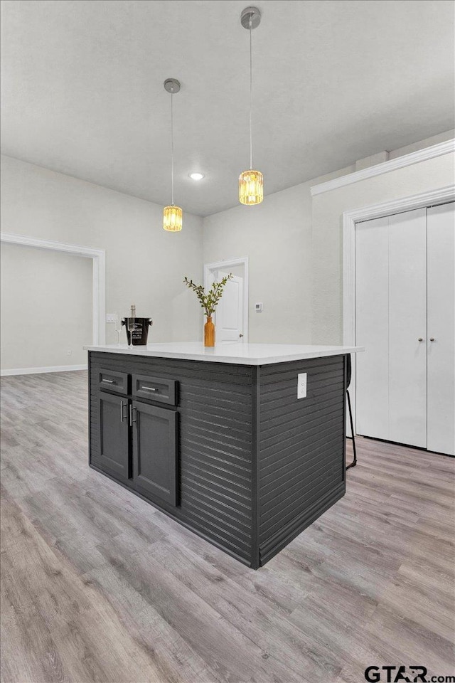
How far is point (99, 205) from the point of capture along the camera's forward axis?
4.95 m

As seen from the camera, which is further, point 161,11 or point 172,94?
point 172,94

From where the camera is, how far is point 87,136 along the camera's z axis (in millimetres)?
3660

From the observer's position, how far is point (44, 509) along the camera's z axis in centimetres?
203

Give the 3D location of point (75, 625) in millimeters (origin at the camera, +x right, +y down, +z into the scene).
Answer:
(-537, 997, 1222)

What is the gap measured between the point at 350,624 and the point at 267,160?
14.0 feet

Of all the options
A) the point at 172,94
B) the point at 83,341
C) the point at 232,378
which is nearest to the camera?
the point at 232,378

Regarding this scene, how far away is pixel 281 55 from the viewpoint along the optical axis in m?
2.54

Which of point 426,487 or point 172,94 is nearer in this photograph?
point 426,487

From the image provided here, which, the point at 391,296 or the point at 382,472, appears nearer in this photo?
the point at 382,472

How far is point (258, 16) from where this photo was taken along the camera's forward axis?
2217mm

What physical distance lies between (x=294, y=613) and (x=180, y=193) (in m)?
5.15

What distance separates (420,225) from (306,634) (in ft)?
10.3

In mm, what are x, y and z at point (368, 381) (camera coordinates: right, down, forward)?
(1401, 399, 3447)

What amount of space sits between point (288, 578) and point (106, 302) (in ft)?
14.3

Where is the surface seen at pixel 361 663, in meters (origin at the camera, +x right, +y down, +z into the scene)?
(0.42, 1.00, 1.08)

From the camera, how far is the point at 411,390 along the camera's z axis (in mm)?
3176

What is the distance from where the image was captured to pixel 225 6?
84.9 inches

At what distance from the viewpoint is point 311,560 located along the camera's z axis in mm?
1572

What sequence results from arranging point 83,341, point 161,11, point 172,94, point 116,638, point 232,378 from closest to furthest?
point 116,638
point 232,378
point 161,11
point 172,94
point 83,341

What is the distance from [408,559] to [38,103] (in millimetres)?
4320

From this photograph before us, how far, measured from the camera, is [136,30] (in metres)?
2.35

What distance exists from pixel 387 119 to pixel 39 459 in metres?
4.31
